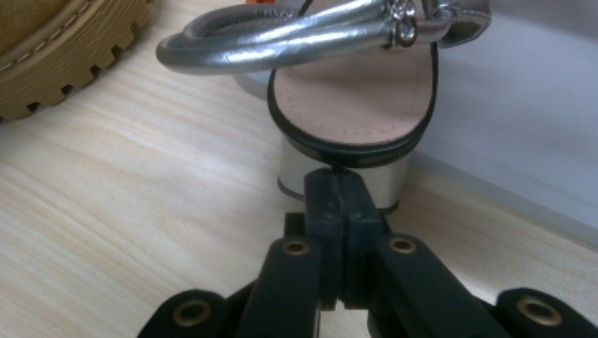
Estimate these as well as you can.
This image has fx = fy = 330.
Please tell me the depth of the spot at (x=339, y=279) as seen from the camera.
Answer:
7.7 cm
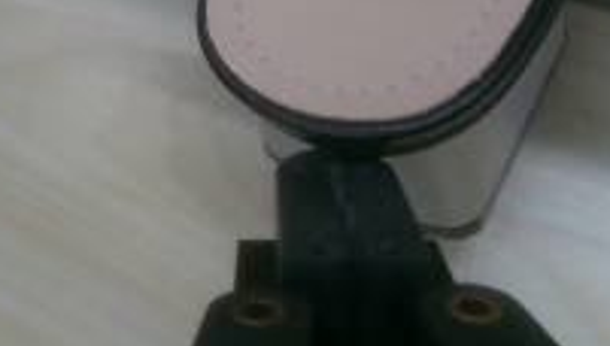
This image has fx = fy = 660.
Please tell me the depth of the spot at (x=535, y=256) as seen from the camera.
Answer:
14.7 cm
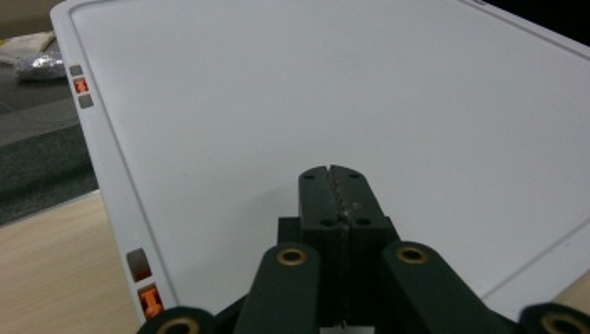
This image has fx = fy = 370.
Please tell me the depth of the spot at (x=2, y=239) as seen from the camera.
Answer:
29.3 cm
